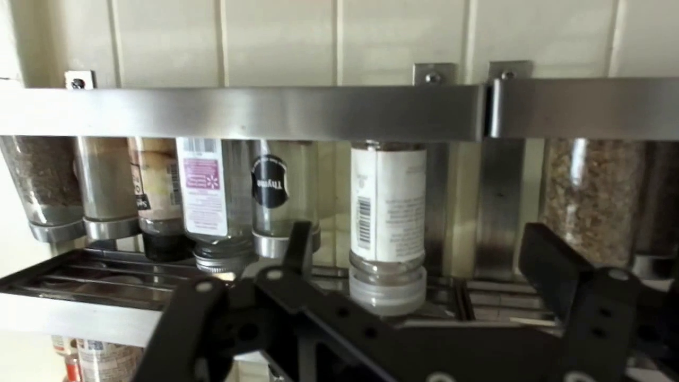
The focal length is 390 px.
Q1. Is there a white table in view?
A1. No.

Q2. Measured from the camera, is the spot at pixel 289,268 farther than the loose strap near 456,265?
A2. Not in this picture.

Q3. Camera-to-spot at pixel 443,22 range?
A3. 24.2 centimetres.

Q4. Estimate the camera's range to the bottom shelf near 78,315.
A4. 23.6 centimetres.

